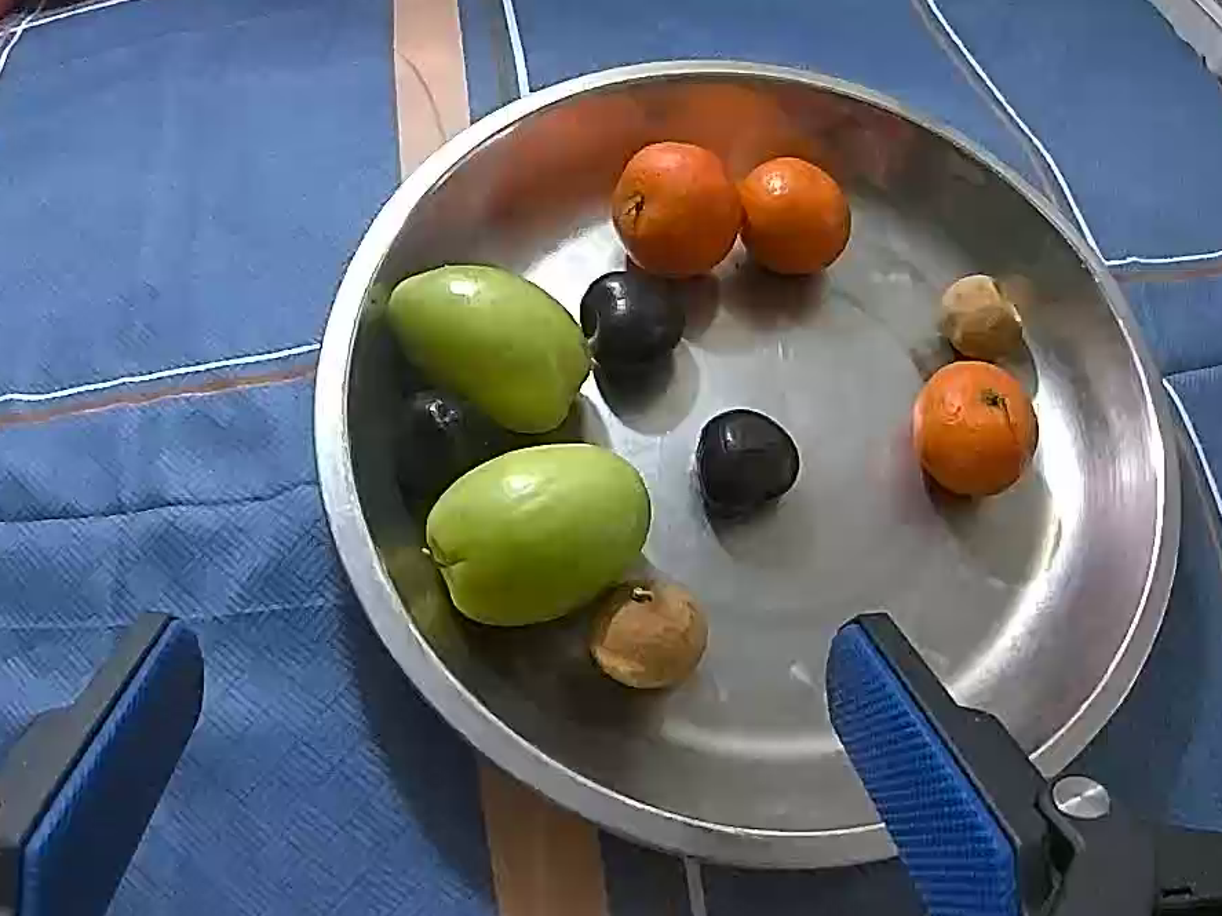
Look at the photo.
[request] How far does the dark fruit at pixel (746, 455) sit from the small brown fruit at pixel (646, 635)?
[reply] 5.4 centimetres
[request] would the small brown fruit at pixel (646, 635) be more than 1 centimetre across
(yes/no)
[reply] Yes
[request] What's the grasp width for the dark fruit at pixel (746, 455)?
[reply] 2.6 centimetres
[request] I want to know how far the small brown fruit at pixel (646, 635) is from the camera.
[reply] 17.8 centimetres
